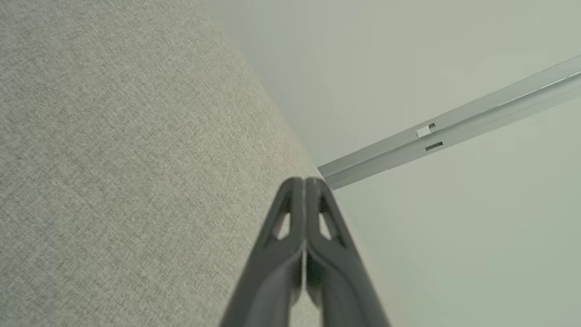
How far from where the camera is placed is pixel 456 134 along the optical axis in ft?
2.45

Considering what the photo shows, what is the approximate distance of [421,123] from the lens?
2.436 ft

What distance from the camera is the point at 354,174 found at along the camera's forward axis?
83.2 cm

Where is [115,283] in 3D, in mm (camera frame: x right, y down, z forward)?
(-81, 55, 175)

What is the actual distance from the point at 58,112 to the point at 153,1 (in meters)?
0.14

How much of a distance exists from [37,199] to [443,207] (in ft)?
2.66

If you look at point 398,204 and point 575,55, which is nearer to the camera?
point 575,55

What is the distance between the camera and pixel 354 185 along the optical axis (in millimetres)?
847

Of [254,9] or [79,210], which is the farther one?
[254,9]

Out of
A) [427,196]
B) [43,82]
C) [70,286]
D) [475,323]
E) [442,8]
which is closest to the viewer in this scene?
[70,286]

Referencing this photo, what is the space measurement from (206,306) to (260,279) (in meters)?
0.16

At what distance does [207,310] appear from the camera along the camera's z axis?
8.47 inches

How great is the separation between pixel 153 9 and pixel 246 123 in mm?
115

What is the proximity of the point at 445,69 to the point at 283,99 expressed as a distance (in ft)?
0.98

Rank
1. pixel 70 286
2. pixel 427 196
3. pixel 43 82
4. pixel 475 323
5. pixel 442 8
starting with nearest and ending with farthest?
1. pixel 70 286
2. pixel 43 82
3. pixel 442 8
4. pixel 427 196
5. pixel 475 323

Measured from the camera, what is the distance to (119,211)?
191mm

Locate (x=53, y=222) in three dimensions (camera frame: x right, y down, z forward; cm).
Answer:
(-10.1, 2.5, 16.1)

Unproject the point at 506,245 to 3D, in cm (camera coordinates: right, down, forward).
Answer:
(48.9, 18.4, 85.9)

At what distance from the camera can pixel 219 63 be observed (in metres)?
0.34

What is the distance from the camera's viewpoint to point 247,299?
0.221 feet

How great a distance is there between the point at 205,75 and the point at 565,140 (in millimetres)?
714

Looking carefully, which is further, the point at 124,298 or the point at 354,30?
the point at 354,30

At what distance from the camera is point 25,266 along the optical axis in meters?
0.15
